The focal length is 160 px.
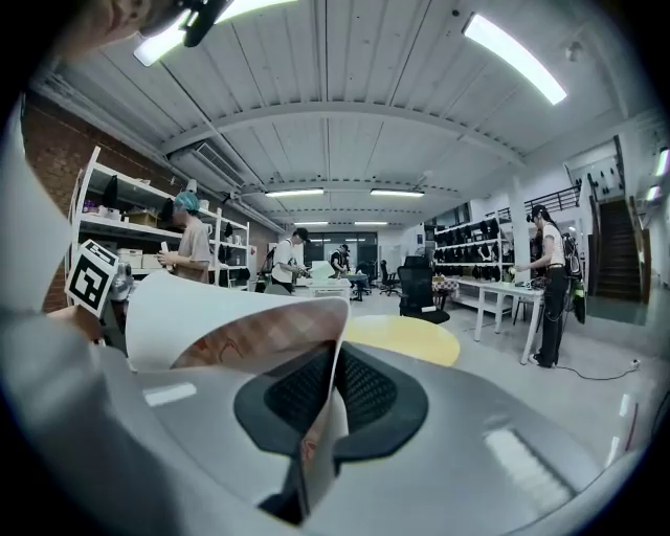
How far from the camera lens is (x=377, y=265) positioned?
4.717 meters

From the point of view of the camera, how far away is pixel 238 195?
2.671 m

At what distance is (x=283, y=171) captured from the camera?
2.474 meters

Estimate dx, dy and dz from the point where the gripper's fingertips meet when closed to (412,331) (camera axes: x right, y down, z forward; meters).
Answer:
(0.347, 0.255, 0.554)

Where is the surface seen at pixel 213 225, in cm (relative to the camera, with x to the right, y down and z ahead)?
(-198.8, -61.7, 205.4)

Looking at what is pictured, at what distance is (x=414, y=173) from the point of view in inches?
99.42

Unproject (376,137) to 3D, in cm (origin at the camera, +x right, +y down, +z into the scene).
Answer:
(49.0, -169.7, 174.2)

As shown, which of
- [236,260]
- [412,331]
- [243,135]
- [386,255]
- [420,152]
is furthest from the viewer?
[386,255]

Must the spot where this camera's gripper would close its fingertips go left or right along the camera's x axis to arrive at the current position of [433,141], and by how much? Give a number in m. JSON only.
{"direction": "right", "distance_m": 1.305}

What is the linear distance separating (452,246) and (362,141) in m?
2.687

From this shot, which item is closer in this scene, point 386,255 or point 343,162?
point 343,162

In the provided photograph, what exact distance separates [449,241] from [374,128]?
274.2 centimetres

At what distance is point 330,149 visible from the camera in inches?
78.57

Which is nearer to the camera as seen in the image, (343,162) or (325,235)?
(343,162)

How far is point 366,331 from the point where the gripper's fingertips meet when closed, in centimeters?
67.2

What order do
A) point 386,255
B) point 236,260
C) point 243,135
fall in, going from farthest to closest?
point 386,255 > point 236,260 > point 243,135

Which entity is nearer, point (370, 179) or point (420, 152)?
point (420, 152)

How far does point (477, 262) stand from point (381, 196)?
8.202ft

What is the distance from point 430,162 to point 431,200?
155.3 cm

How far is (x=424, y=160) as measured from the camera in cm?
211.4

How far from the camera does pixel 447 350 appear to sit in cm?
46.4

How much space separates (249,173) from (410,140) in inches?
104.98

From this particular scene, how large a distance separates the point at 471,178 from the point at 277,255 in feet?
12.370

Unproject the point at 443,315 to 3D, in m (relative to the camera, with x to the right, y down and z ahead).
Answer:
(1.108, 0.544, 1.467)

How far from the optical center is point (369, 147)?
1945 mm

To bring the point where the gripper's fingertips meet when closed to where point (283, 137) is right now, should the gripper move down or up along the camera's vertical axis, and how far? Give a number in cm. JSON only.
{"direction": "up", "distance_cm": 172.9}

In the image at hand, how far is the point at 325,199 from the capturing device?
373.8cm
